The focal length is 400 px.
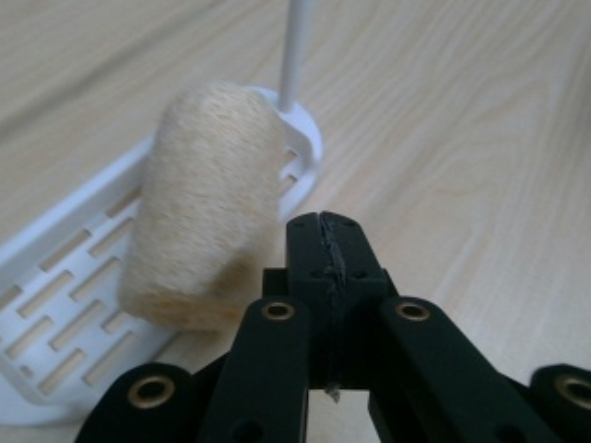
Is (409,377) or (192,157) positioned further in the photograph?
(192,157)

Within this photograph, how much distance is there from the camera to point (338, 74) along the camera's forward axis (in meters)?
0.227

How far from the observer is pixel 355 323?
79 mm

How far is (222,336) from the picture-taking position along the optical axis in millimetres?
153

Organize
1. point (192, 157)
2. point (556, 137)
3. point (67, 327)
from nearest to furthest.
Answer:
1. point (192, 157)
2. point (67, 327)
3. point (556, 137)

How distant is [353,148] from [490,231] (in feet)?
0.252

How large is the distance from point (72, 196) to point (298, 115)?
0.103 metres

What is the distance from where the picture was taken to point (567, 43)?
273 mm

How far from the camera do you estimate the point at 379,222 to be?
0.610ft

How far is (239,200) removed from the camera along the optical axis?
127 mm

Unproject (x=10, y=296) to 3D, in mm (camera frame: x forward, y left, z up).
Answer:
(146, 107, -28)

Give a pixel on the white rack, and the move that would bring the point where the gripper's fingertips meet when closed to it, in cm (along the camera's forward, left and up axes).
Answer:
(12,320), offset (2.9, 11.0, -2.9)

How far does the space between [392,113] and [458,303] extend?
106mm

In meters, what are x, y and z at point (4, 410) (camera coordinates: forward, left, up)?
(0.118, 0.089, -0.058)

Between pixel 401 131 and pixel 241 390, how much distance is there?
0.187 m

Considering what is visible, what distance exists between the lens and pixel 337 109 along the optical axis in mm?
214

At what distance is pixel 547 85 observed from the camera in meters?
0.249

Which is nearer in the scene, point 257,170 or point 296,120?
point 257,170
